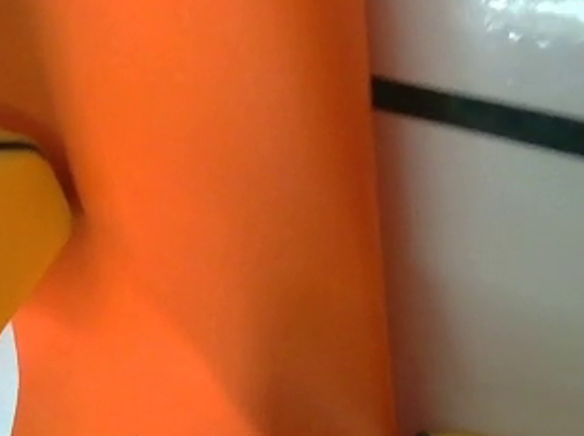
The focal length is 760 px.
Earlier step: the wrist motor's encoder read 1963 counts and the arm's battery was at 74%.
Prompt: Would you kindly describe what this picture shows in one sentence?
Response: It is a blurry close-up of a smooth orange surface, with a yellow-orange angular piece at the left edge and a shiny whitish surface crossed by a dark stripe on the right.

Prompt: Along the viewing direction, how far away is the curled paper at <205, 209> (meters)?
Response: 0.097 m or so.

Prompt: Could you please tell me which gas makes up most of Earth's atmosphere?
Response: Nitrogen

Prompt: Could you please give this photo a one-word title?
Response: Orange

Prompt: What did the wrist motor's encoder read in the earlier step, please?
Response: 1963 counts

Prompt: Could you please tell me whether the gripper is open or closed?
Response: I can't tell whether the gripper is open or closed, because its jaws aren't clearly visible together.

